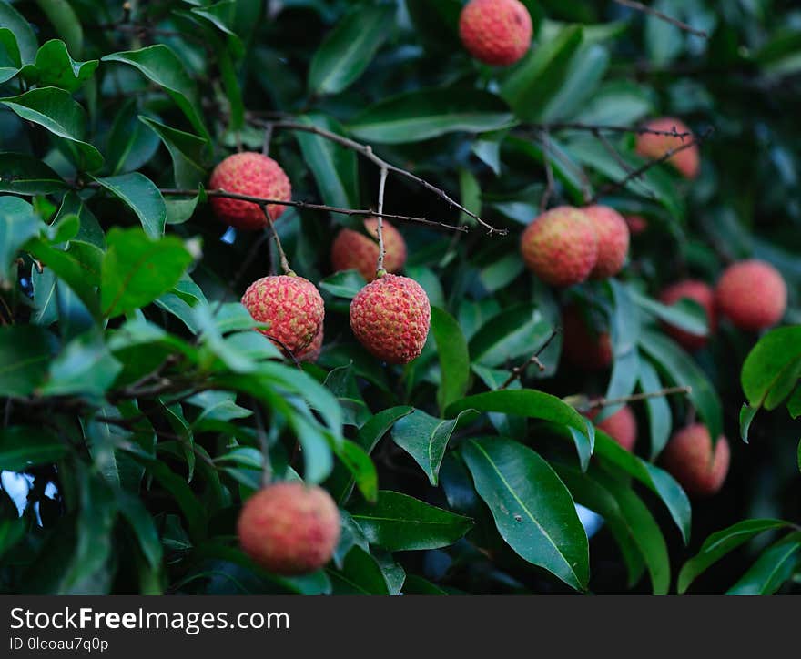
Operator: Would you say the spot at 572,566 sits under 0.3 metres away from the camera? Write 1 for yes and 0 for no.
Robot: 0
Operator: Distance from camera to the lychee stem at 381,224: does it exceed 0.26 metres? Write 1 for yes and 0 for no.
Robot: 1
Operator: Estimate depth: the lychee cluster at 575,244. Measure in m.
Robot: 0.649 metres
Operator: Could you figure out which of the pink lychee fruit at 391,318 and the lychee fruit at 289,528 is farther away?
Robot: the pink lychee fruit
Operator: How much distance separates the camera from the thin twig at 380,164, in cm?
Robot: 56.6 centimetres
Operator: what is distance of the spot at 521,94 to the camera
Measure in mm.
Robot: 702 millimetres
